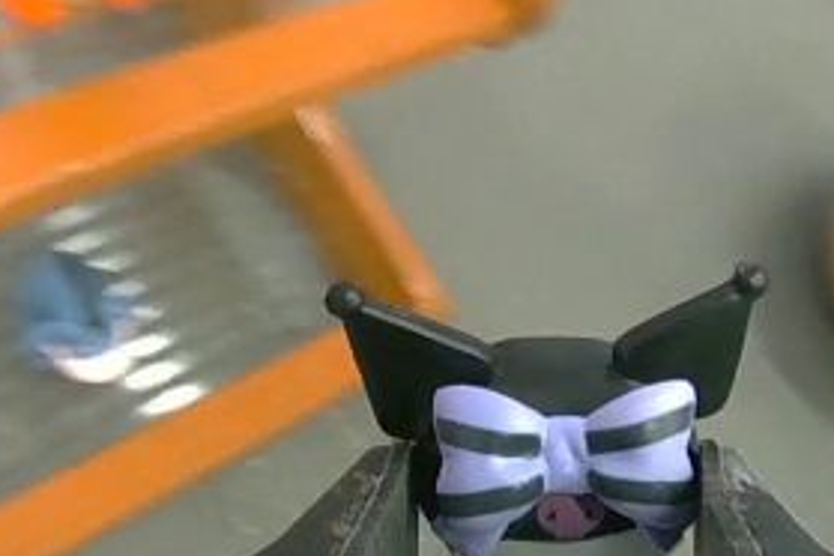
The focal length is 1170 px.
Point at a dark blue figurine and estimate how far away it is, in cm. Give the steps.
Location: (85, 312)
Edges: (20, 296), (134, 340)
Size in the image = sqrt((134 - 20)^2 + (340 - 296)^2) = 122 px
Real size: about 3.4 cm
Depth = focal length * real size / size in the image = 1170 * 3.4 / 122 = 32.6 cm
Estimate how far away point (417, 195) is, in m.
0.449
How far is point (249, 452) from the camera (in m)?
0.382
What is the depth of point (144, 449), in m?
0.344
